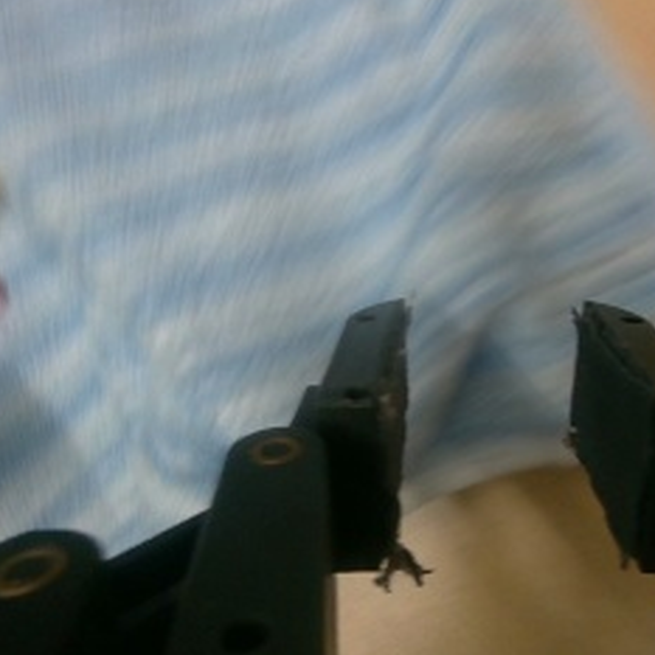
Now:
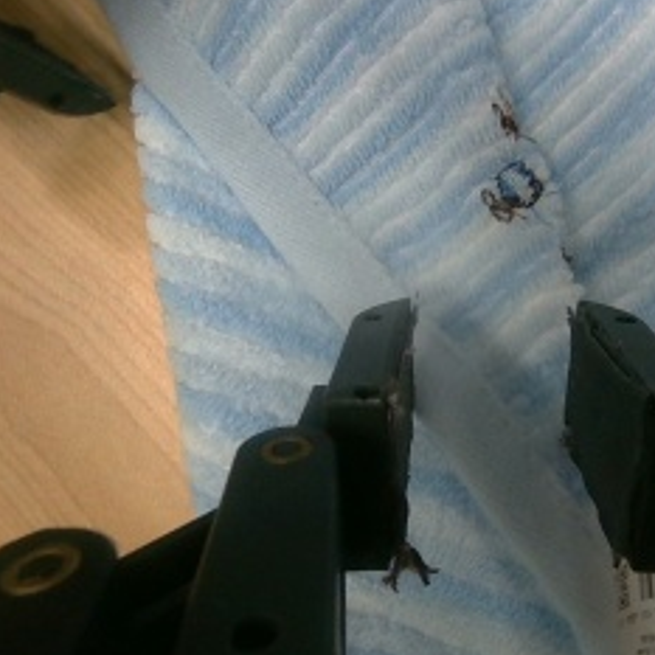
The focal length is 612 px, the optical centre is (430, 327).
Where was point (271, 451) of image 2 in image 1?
on the gripper
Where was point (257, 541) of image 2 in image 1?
on the gripper
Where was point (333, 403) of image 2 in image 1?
on the gripper
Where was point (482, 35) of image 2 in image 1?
out of view
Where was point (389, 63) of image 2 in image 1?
out of view
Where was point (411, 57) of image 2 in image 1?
out of view
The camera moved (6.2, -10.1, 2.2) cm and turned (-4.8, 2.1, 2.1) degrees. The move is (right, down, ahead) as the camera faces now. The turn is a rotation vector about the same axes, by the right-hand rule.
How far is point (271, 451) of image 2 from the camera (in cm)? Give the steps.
In image 1: it moves with the camera, so can't triangulate
Depth by eye ≈ 7.1 cm
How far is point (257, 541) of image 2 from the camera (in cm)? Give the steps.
In image 1: it moves with the camera, so can't triangulate
Depth by eye ≈ 5.8 cm
